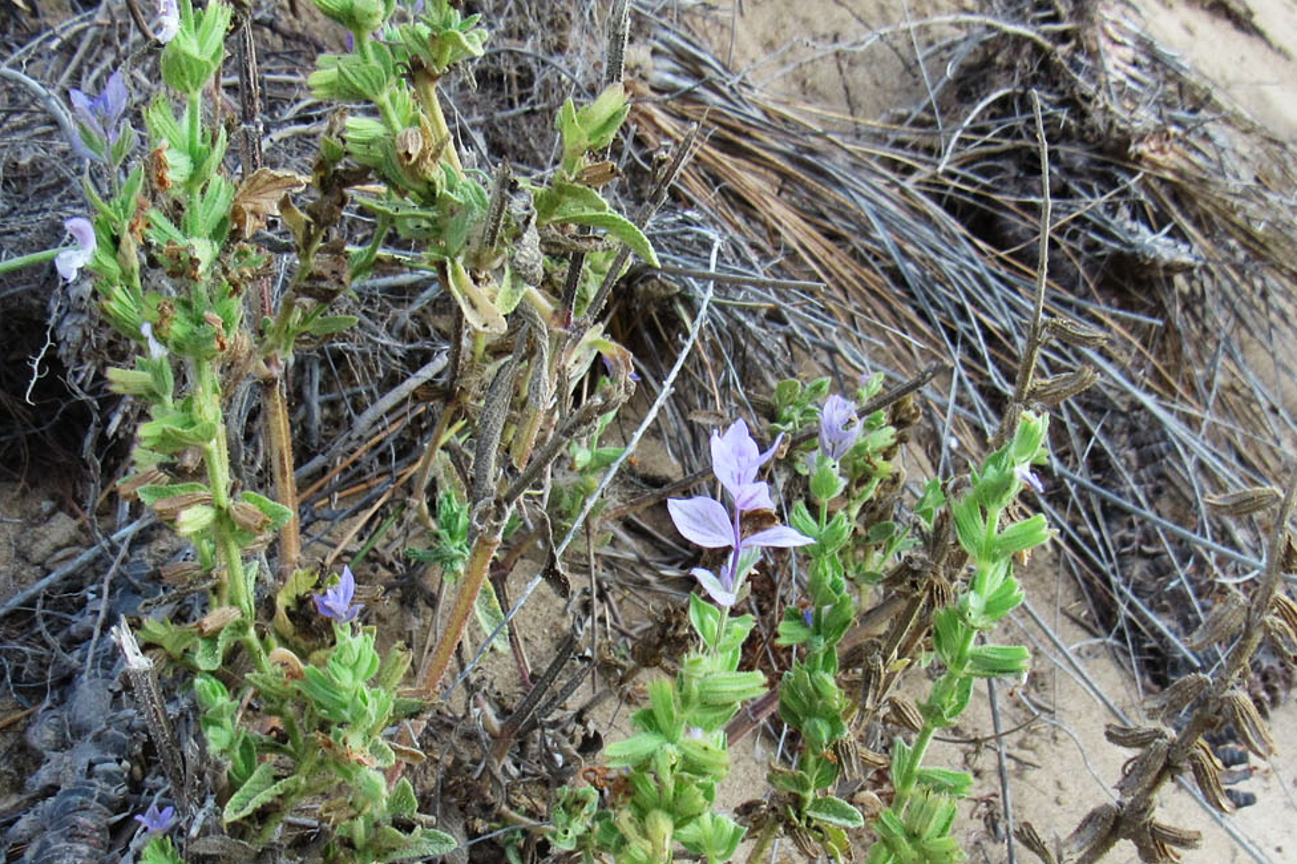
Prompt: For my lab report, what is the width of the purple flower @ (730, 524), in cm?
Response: 2.5

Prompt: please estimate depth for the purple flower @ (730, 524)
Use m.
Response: 0.313

